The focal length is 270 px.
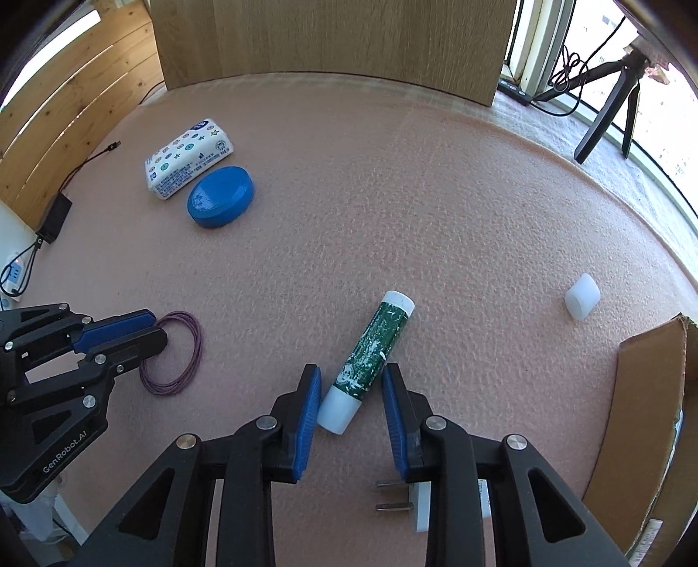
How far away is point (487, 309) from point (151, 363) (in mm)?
204

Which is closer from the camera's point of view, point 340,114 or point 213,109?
point 340,114

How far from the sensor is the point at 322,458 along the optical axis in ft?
0.38

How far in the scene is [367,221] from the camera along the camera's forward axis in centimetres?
15.6

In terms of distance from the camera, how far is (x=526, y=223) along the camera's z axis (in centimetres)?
15.2

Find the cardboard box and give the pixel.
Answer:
(645, 392)

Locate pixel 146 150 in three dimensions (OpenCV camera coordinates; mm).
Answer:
(-250, -187, 220)

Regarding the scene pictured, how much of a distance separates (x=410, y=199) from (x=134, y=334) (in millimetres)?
186

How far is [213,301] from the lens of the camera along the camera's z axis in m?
0.14

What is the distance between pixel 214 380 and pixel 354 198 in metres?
0.14

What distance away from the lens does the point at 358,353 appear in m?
0.12

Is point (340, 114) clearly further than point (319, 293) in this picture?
Yes

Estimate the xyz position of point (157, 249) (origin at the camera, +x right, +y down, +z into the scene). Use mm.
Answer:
(-145, -40, 162)

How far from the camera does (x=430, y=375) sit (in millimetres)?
125

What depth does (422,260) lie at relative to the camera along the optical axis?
0.478ft

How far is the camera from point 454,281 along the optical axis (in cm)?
14.1

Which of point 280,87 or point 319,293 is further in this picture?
point 280,87

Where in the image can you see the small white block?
(583, 302)

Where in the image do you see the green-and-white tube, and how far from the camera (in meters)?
(377, 349), 0.118 meters

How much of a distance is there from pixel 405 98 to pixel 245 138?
0.526ft
